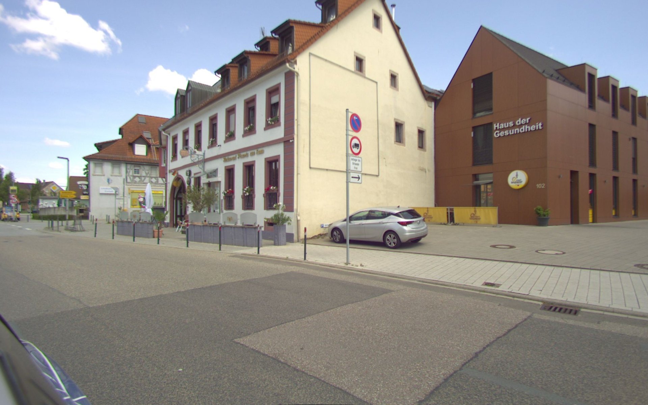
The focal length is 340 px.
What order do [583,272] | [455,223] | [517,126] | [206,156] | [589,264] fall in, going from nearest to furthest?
1. [583,272]
2. [589,264]
3. [455,223]
4. [517,126]
5. [206,156]

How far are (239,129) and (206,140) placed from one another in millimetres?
4245

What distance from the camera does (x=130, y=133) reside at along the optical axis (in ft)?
152

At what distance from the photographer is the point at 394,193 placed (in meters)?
19.8

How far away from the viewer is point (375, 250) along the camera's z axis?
11.1 metres

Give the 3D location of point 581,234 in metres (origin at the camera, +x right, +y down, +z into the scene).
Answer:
(9.75, 1.19, 12.54)

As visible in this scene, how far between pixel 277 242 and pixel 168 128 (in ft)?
59.6

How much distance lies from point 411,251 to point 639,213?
917 inches

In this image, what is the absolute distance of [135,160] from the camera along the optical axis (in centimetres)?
4367

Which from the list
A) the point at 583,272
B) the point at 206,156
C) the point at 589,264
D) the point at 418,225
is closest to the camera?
the point at 583,272

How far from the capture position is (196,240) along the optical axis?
600 inches

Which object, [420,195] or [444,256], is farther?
[420,195]

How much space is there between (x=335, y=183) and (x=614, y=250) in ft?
34.4

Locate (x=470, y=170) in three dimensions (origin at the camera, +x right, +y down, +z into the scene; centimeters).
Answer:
(944, -187, 2101)

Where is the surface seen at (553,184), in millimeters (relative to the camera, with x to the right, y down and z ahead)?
(12177, -863, 17489)

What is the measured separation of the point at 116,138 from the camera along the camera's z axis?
1778 inches

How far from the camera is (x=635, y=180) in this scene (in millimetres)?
23952

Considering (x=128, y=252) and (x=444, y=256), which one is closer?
(x=444, y=256)

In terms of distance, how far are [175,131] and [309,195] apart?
52.1ft

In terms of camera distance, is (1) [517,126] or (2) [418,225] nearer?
(2) [418,225]

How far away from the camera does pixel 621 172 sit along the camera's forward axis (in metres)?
22.1

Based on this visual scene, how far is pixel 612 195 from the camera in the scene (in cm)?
2126

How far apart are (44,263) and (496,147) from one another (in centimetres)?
2107
